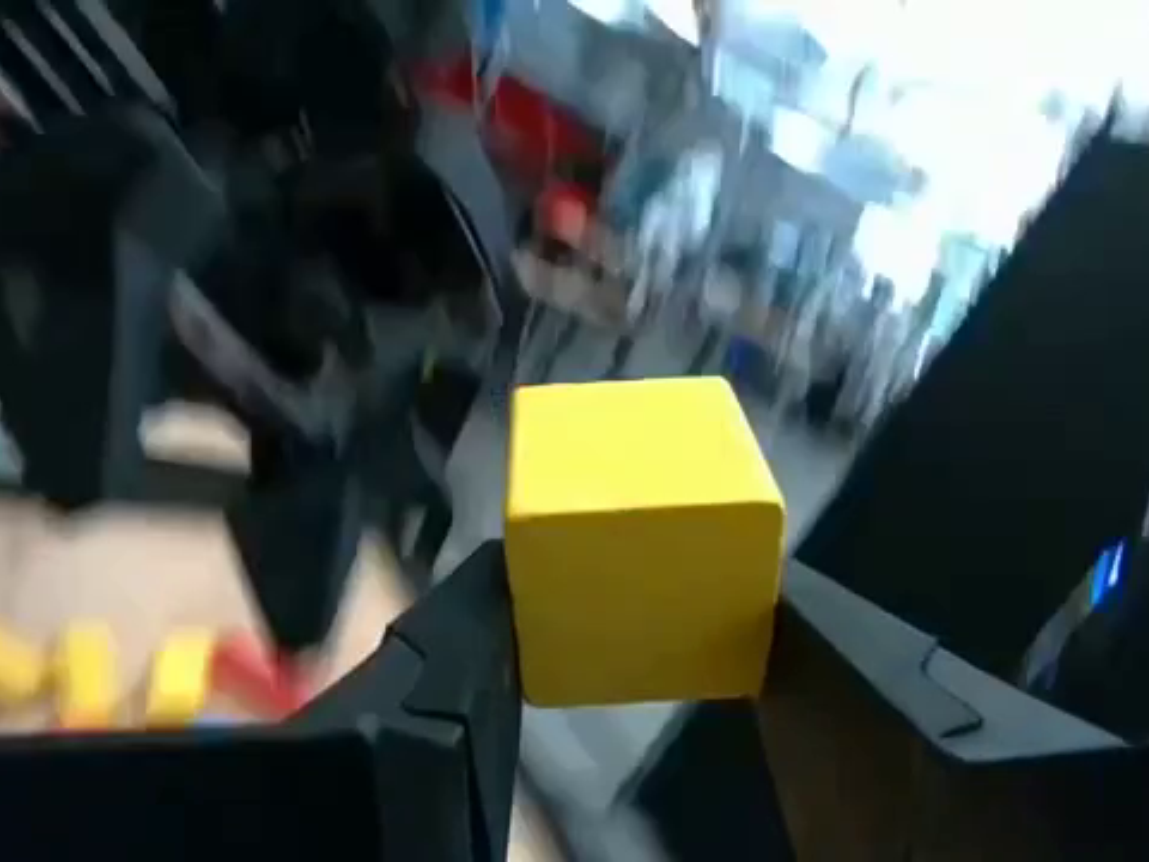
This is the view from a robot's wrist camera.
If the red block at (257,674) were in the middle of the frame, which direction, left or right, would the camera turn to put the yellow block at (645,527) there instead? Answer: Right.
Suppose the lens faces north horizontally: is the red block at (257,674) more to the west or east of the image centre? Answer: West.
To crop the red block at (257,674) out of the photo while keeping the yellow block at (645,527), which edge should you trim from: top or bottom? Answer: Bottom.
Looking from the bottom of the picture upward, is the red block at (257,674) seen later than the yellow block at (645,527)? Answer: No.
